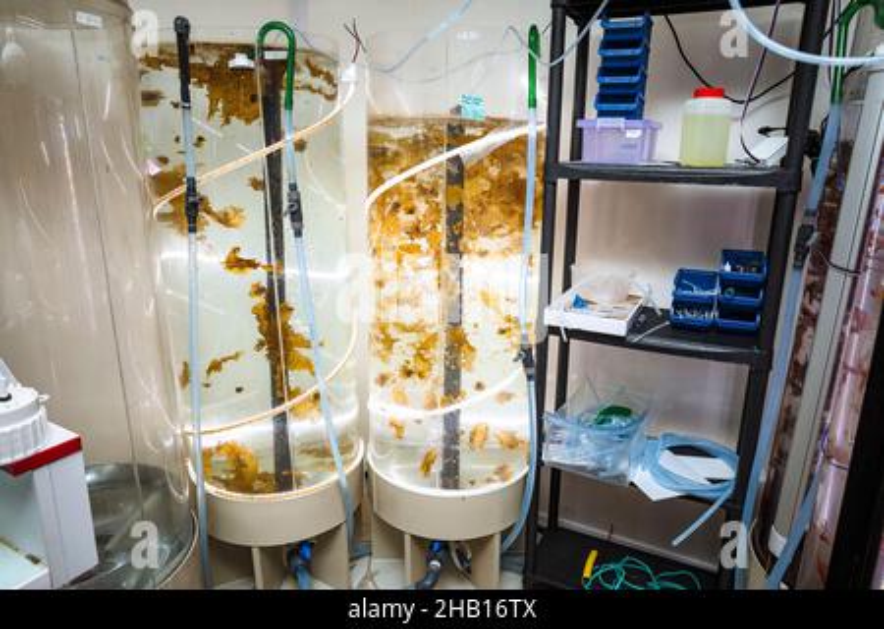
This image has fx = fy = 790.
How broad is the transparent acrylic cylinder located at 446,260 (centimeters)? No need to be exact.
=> 53 cm
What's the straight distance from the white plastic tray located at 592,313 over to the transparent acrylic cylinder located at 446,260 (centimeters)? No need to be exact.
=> 51 cm
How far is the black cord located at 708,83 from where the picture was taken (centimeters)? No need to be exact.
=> 245 cm
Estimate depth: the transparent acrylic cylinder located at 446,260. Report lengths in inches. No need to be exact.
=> 99 in
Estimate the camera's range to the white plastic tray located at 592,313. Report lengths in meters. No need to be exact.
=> 2.27 m
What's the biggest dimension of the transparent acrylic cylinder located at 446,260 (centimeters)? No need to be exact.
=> 147 cm
